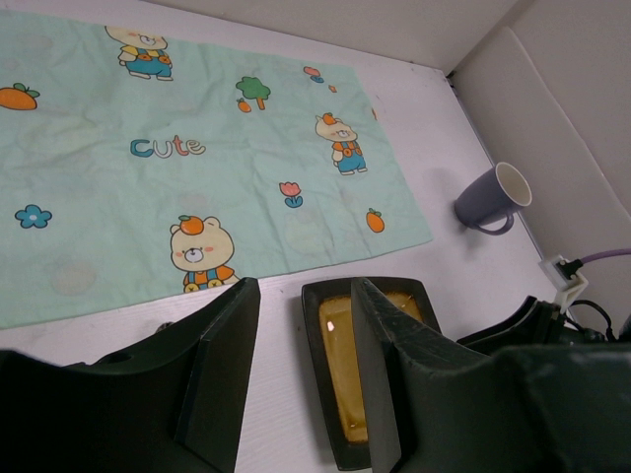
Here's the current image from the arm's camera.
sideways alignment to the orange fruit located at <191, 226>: 13.1 cm left.
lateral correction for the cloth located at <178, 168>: 15.3 cm left.
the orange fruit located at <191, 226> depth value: 41.9 cm.
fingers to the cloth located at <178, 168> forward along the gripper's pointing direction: 26.4 cm.
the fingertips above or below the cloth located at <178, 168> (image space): Below.
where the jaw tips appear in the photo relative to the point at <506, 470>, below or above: Above.
